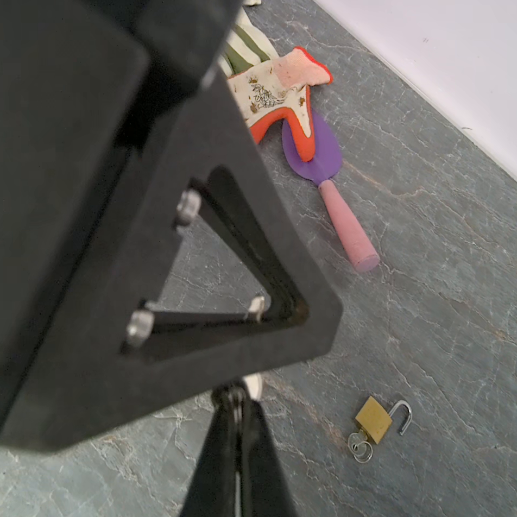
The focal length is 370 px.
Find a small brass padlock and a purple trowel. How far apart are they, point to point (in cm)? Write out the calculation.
Small brass padlock: pixel (372, 418), depth ≈ 30.4 cm
Purple trowel: pixel (321, 169), depth ≈ 42.1 cm
Offset in the image plane ≈ 20.8 cm
Depth offset = 42.1 - 30.4 = 11.7 cm
Total distance = sqrt(offset in the image plane^2 + depth offset^2) = sqrt(20.8^2 + 11.7^2) = 23.9 cm
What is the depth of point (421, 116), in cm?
51.1
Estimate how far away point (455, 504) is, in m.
0.296
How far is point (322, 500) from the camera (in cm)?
27.9
